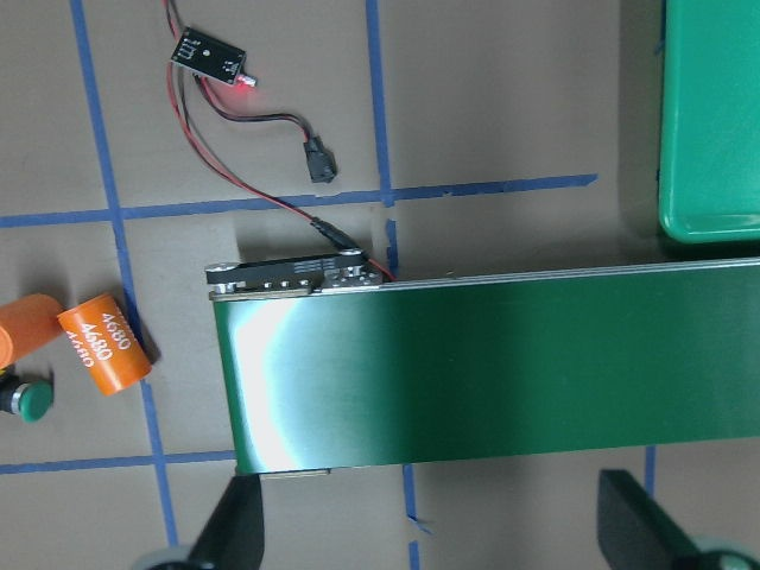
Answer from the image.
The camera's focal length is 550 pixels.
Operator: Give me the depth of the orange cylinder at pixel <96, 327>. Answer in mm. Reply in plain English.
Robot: Roughly 464mm from the viewpoint.
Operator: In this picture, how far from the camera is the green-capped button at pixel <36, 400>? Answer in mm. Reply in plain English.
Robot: 498mm from the camera.
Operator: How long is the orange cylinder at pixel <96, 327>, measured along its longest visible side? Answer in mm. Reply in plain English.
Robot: 79mm or so.
